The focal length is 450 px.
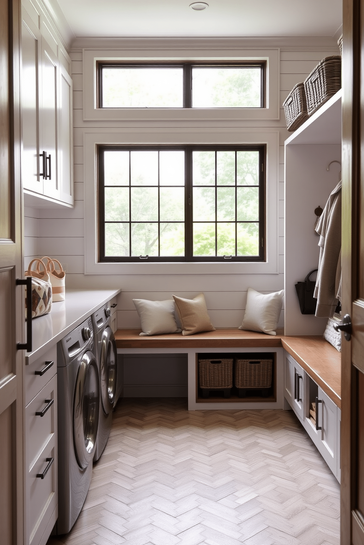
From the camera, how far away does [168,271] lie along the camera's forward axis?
3924mm

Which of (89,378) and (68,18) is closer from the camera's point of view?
(89,378)

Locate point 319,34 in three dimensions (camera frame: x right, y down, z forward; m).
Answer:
(1.17, -2.02, 3.78)

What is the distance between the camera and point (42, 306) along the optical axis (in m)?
2.29

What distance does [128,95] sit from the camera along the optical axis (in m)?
3.96

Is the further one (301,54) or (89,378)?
(301,54)

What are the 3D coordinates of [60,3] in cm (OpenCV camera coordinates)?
(-87, -194, 321)

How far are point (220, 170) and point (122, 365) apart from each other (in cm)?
193

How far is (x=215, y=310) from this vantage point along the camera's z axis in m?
3.96

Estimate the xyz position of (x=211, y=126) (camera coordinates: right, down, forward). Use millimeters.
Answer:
(255, -1274, 3893)

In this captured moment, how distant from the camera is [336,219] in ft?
8.60

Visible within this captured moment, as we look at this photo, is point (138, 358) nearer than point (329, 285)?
No

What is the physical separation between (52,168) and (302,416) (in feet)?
7.79

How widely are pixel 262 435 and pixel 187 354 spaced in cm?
111

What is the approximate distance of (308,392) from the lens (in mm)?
2918

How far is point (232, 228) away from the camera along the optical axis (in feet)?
13.2

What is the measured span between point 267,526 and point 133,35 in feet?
12.1

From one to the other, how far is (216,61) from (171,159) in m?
0.95

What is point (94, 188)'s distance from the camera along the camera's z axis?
3887mm

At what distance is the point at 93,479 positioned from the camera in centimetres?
251

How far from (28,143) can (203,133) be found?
6.09 feet
